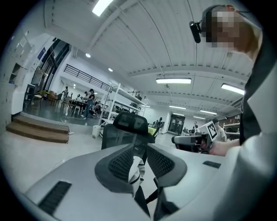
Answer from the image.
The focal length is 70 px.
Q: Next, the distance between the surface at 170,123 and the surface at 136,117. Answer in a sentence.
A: The estimated distance from the surface at 136,117 to the surface at 170,123 is 5.67 m.
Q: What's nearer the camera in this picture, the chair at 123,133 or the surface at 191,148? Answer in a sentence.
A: Measured from the camera, the closer of the chair at 123,133 and the surface at 191,148 is the surface at 191,148.
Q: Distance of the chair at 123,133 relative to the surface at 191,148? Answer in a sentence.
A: The vector from the surface at 191,148 to the chair at 123,133 has a length of 0.57 m.
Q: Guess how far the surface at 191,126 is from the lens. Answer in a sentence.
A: The scene depth at the surface at 191,126 is 4.45 m.
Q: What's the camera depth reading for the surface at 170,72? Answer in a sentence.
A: From the lens, the surface at 170,72 is about 1.82 m away.
